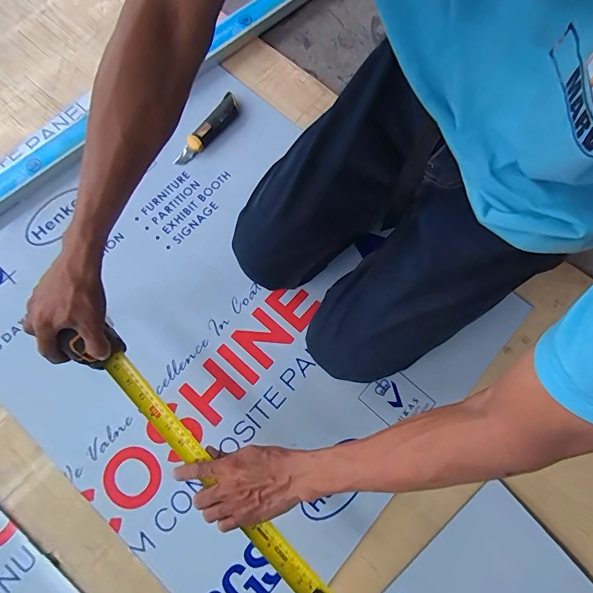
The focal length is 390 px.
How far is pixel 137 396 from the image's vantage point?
1.590 ft

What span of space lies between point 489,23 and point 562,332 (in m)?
0.215

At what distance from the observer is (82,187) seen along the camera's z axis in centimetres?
36.3

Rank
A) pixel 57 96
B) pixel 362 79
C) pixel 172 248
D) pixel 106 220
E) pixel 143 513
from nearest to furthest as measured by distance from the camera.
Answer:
pixel 106 220 < pixel 362 79 < pixel 143 513 < pixel 172 248 < pixel 57 96

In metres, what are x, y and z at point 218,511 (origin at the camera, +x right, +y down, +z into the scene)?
(-0.087, 0.240, 0.431)

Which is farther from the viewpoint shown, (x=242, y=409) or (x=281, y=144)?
(x=281, y=144)

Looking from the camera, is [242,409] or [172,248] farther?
[172,248]

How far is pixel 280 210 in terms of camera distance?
494 mm

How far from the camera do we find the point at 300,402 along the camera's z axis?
0.585 metres

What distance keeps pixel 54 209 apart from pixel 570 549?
0.966m

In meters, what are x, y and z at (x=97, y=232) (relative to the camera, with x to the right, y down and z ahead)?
(-0.196, -0.063, 0.381)

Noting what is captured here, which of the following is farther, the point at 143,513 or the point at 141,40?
the point at 143,513

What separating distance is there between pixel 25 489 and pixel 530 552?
2.409 feet

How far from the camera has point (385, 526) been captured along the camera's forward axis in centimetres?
54.4

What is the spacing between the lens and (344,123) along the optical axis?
44.4 cm

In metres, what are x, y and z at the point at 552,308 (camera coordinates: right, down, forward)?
(0.416, 0.019, 0.628)

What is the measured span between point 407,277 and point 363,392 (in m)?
0.232

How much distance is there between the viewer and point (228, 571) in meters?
0.521

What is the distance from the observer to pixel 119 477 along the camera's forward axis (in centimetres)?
54.8

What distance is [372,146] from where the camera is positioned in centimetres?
45.1

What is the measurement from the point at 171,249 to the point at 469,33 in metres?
0.508

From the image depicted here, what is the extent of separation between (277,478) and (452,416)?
0.220 m

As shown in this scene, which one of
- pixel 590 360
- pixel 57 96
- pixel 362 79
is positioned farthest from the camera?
pixel 57 96
